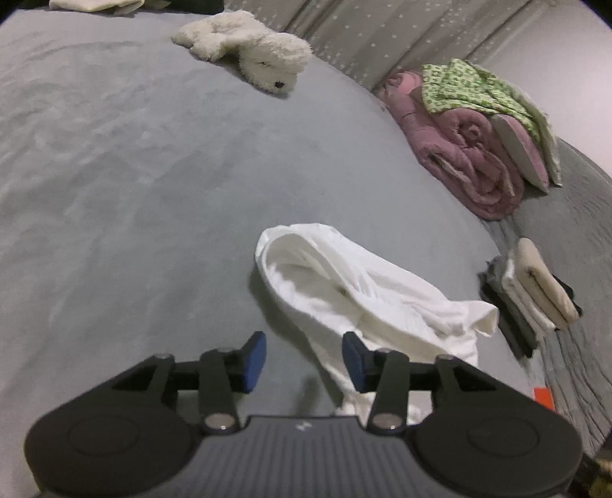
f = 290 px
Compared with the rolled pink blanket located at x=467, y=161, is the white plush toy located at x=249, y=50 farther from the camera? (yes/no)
no
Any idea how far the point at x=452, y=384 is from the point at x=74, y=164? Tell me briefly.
~25.1 cm
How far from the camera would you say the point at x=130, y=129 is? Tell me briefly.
Depth: 19.8 cm.
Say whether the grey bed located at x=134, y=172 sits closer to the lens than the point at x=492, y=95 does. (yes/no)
yes
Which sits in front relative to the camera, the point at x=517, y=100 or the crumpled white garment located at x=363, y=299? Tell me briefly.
Looks like the crumpled white garment located at x=363, y=299.
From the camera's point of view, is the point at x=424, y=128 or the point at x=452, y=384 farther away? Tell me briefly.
The point at x=424, y=128.
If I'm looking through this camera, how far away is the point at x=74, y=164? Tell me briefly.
I'd say 14.8 cm.
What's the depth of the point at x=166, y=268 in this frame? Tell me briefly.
About 16.1 cm.
